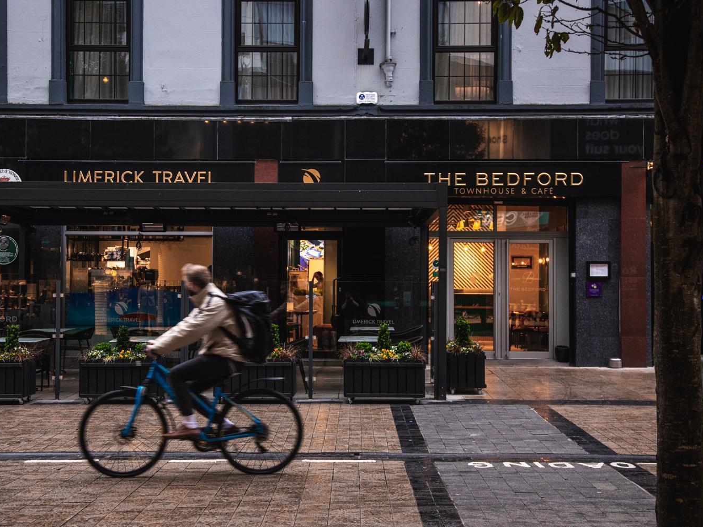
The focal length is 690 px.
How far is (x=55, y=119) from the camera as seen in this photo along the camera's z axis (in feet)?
45.5

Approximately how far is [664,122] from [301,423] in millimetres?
3826

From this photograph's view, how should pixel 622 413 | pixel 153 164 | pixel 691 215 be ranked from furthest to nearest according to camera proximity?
pixel 153 164 > pixel 622 413 > pixel 691 215

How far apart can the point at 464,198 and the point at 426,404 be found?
18.9 ft

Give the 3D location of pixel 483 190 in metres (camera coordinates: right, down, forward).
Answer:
(2.65, -1.46, 13.98)

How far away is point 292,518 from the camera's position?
16.8 ft

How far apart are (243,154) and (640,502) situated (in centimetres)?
1034

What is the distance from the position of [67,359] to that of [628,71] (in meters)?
12.2

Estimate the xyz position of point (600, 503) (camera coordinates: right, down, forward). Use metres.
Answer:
(2.01, 1.93, 5.63)

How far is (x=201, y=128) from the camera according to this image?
1395cm

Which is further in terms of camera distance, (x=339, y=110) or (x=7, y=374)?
(x=339, y=110)

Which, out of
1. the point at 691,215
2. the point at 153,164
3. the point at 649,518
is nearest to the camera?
the point at 691,215

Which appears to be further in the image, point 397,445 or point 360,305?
point 360,305

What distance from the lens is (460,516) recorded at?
5271 mm

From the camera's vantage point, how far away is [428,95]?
14167 mm

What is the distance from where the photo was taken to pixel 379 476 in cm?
630

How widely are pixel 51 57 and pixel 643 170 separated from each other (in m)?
12.2

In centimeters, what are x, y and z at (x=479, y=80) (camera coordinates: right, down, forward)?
(265, -381, 1445)

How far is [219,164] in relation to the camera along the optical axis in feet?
45.9

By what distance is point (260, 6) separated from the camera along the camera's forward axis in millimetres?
14481

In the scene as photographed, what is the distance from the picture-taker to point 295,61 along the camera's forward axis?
47.3ft

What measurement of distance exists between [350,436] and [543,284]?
8.14 metres

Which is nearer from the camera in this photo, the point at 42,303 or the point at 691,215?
the point at 691,215
